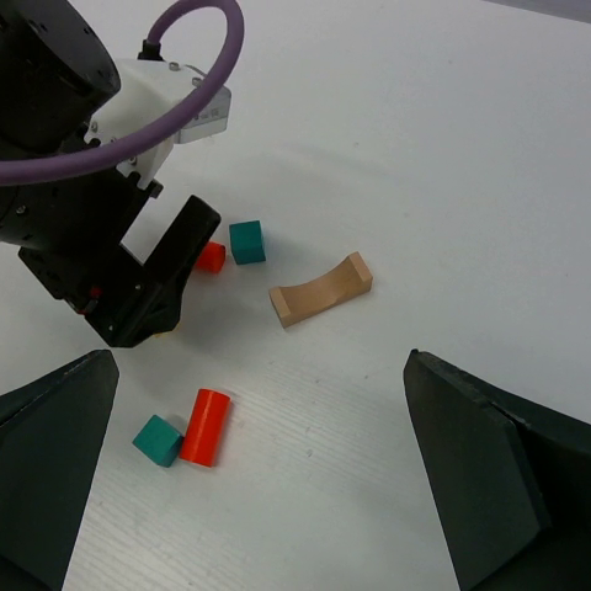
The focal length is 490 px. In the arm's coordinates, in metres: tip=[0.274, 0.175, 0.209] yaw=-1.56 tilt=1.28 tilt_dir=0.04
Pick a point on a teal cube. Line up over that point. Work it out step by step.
Teal cube: pixel (158, 440)
Going straight down, the gripper lands at: (297, 446)
Gap right in the picture ≈ -0.093 m
Gap up in the picture ≈ 0.002 m
Picture right, in the arm's axes = (cos(yaw), sin(yaw)) = (cos(-1.56), sin(-1.56)) = (0.011, -1.000)
Picture up, in the arm's axes = (-sin(yaw), cos(yaw)) = (1.000, 0.011)
Move = gap right * picture right + gap up * picture up = -0.093 * (0.011, -1.000) + 0.002 * (1.000, 0.011) = (0.001, 0.093) m
Target = tip + move = (0.274, 0.175) + (0.001, 0.093) = (0.275, 0.268) m
Length of the move = sqrt(0.001^2 + 0.093^2) = 0.093 m
Already lined up (within 0.02 m)? 0.093 >= 0.02, so no
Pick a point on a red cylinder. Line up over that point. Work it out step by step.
Red cylinder: pixel (209, 411)
Going straight down, the gripper lands at: (297, 446)
Gap right in the picture ≈ -0.058 m
Gap up in the picture ≈ 0.021 m
Picture right, in the arm's axes = (cos(yaw), sin(yaw)) = (cos(-1.56), sin(-1.56)) = (0.011, -1.000)
Picture up, in the arm's axes = (-sin(yaw), cos(yaw)) = (1.000, 0.011)
Move = gap right * picture right + gap up * picture up = -0.058 * (0.011, -1.000) + 0.021 * (1.000, 0.011) = (0.020, 0.058) m
Target = tip + move = (0.274, 0.175) + (0.020, 0.058) = (0.294, 0.233) m
Length of the move = sqrt(0.020^2 + 0.058^2) = 0.061 m
Already lined up (within 0.02 m)? 0.061 >= 0.02, so no
